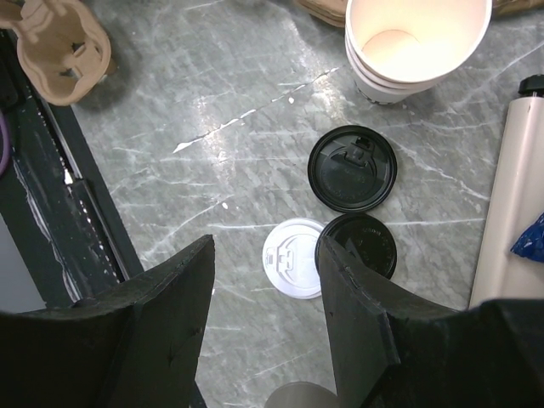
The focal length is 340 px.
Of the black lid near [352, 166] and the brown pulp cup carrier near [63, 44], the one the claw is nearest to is the black lid.
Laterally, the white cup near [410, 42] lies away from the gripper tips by 11.8 centimeters right.
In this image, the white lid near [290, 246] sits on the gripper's right.
